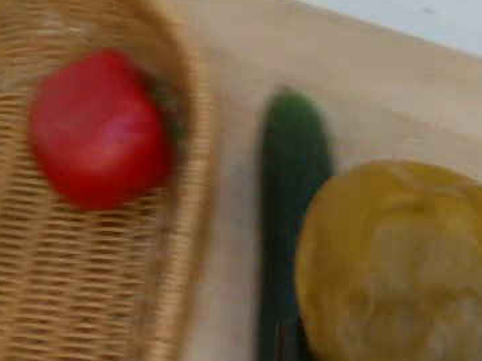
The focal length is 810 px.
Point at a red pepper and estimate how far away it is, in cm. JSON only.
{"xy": [100, 141], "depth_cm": 36.7}
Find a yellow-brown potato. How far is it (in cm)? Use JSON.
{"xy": [416, 279], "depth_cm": 15.5}
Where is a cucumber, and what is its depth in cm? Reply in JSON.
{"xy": [294, 145], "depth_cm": 38.5}
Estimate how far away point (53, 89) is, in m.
0.377
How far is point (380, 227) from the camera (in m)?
0.161
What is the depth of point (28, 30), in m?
0.452
